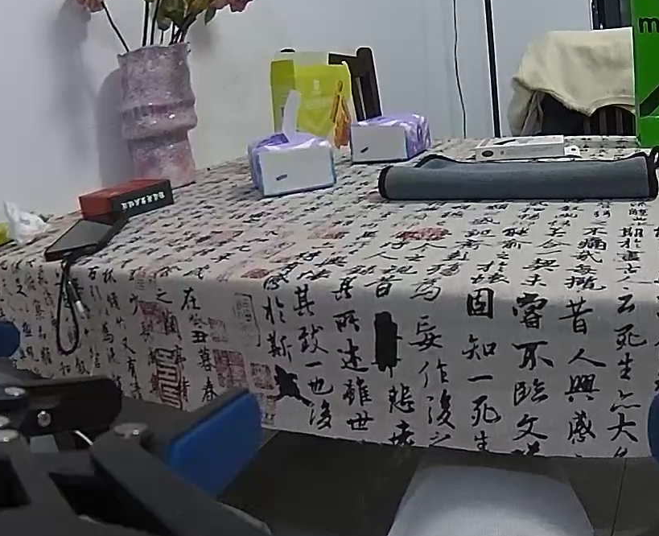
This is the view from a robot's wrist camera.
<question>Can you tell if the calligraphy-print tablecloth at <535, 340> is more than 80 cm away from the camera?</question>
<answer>no</answer>
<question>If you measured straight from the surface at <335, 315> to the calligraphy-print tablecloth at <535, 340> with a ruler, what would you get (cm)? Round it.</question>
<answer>14 cm</answer>
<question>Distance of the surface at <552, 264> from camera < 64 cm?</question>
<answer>yes</answer>
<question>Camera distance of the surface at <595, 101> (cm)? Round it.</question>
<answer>158 cm</answer>
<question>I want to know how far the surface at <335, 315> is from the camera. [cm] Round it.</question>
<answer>42 cm</answer>
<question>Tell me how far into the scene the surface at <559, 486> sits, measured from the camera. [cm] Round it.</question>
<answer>38 cm</answer>
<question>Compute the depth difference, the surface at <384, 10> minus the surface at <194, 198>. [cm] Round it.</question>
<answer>96 cm</answer>
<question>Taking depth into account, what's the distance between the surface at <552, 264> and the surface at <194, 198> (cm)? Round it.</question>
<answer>58 cm</answer>
